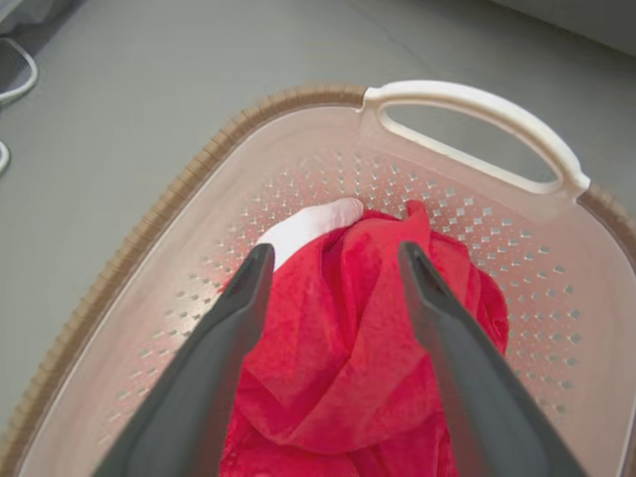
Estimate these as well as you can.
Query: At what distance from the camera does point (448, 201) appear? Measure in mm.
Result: around 206 millimeters
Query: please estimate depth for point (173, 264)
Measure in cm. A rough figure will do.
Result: around 20 centimeters
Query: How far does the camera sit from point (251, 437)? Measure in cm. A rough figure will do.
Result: around 20 centimeters
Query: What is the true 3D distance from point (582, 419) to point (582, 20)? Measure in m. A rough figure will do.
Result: around 0.34 meters
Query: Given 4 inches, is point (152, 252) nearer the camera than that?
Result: no
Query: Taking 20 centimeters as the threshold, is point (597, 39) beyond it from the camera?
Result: yes
